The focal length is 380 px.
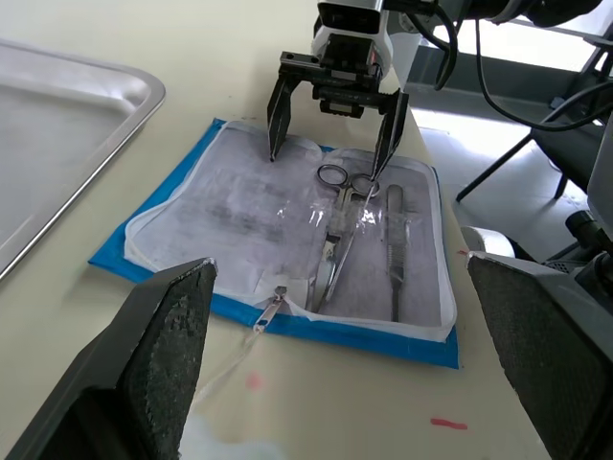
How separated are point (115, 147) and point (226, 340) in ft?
0.544

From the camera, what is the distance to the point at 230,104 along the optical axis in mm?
331

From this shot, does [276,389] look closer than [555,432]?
No

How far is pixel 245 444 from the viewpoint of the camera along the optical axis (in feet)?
0.478

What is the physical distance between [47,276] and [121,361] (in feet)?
0.530

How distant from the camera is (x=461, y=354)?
0.612ft

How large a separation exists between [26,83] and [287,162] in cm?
23.1

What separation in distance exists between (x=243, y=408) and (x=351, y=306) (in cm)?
7.1

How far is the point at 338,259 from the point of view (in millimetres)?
214

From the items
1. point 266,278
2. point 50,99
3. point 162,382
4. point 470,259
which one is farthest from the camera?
point 50,99

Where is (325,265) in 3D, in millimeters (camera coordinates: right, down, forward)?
(10, 20, 210)

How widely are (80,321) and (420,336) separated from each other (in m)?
0.159

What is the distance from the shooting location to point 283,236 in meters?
0.222

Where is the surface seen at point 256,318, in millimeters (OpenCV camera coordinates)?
(-25, 43, 181)

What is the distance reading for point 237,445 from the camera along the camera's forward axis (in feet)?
0.476

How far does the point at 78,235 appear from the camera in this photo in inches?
8.03

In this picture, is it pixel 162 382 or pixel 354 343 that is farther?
pixel 354 343

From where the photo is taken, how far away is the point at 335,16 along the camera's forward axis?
0.269 m

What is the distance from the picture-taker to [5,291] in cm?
17.7

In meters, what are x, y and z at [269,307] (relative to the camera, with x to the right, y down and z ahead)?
(-0.019, 0.038, 0.186)

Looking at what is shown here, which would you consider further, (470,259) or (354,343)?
(354,343)

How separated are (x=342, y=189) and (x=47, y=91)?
25.6 cm

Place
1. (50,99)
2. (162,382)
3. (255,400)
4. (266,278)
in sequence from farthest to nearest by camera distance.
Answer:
(50,99), (266,278), (255,400), (162,382)
